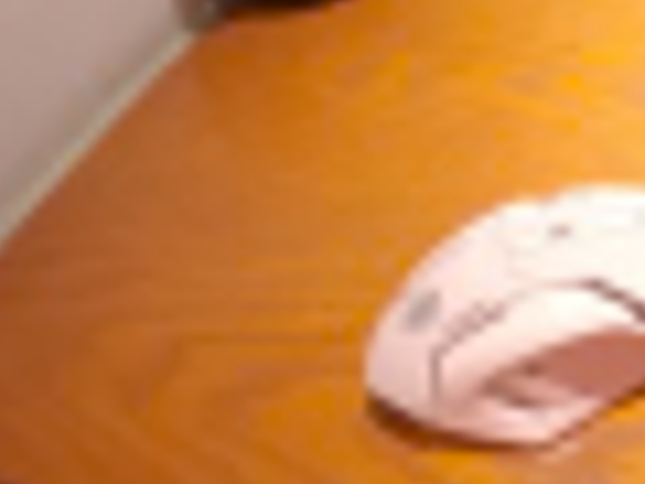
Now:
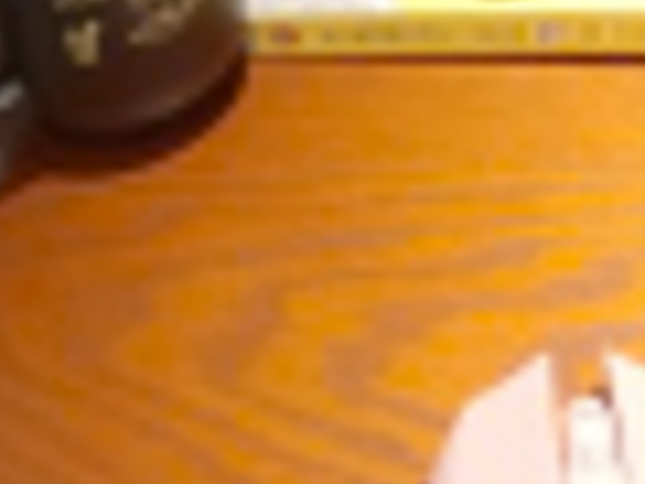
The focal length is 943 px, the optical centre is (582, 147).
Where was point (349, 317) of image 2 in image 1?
[420, 65]
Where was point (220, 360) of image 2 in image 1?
[343, 83]
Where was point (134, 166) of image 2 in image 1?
[305, 11]
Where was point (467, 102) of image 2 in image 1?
out of view
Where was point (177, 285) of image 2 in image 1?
[324, 56]
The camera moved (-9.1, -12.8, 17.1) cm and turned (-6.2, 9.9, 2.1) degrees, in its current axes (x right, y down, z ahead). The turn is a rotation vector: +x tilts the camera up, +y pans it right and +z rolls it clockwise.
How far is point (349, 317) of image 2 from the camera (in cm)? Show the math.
In image 1: (420, 65)
Lens distortion: too large to triangulate
Depth by eye ≈ 24.8 cm
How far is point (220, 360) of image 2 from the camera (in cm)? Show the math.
In image 1: (343, 83)
Lens distortion: too large to triangulate
Depth by eye ≈ 23.5 cm
